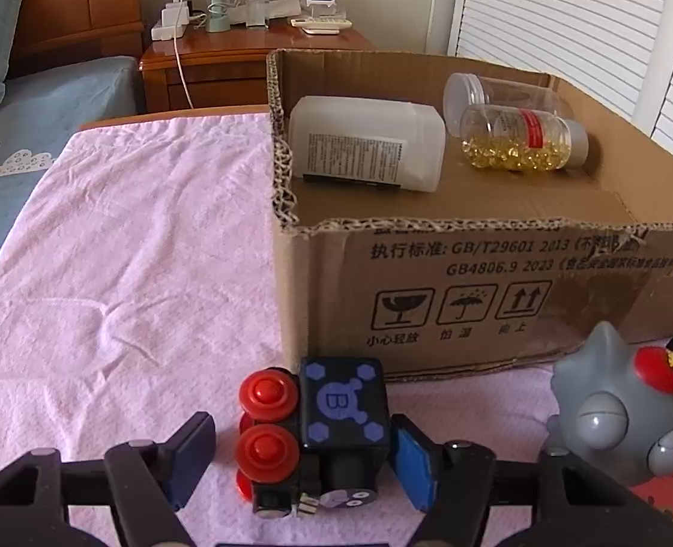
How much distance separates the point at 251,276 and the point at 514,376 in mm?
133

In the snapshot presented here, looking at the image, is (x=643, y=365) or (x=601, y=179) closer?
(x=643, y=365)

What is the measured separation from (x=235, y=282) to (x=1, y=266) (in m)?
0.148

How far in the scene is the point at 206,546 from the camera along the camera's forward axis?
12.1 centimetres

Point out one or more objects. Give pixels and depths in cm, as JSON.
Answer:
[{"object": "cardboard box", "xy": [517, 274], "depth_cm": 14.5}, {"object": "grey figurine", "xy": [619, 406], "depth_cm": 10.7}, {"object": "white bottle", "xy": [367, 154], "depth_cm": 23.1}]

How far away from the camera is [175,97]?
2.585 feet

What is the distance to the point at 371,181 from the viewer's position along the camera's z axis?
0.799 feet

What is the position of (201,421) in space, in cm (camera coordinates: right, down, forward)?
(-4.1, 4.5, 12.8)

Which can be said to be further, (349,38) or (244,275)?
(349,38)

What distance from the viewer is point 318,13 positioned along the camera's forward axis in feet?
3.004

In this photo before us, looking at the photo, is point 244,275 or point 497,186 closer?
point 244,275

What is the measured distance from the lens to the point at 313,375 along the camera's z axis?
14.1 cm

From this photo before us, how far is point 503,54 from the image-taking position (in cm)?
93.9

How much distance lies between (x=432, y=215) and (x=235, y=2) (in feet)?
3.115

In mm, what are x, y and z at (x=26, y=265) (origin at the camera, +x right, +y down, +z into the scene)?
(-178, -9, 214)

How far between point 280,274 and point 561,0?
0.913 m

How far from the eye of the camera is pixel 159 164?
296 millimetres

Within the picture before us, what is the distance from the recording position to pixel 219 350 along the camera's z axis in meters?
0.183
